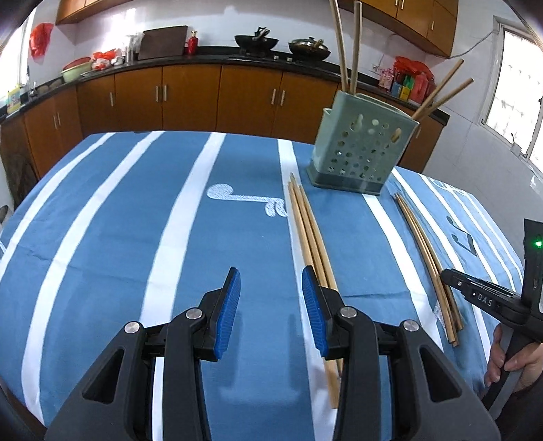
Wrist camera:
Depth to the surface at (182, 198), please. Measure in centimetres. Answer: About 24.2 centimetres.
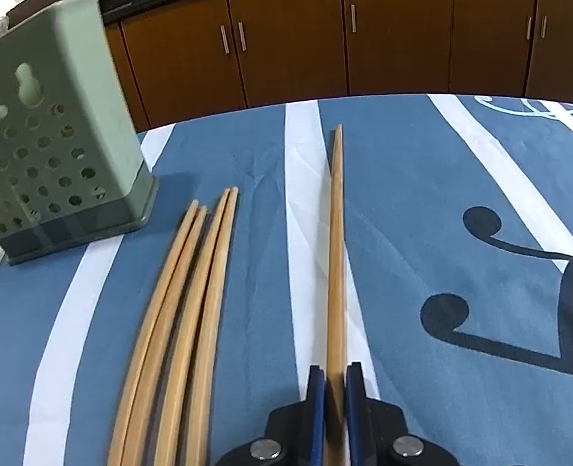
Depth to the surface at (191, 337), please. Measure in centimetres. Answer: About 14.6 centimetres.
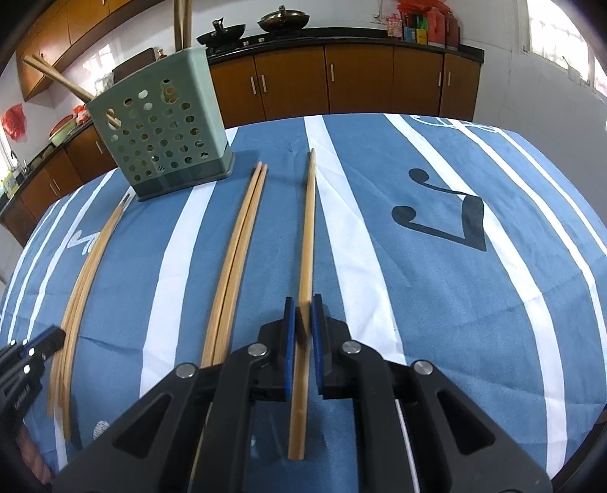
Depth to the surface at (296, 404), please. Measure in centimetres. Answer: About 9.5 centimetres.
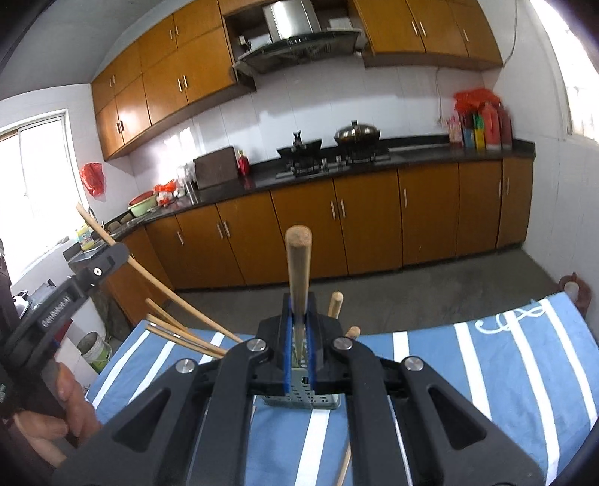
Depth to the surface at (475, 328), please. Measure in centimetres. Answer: About 33.6 centimetres.
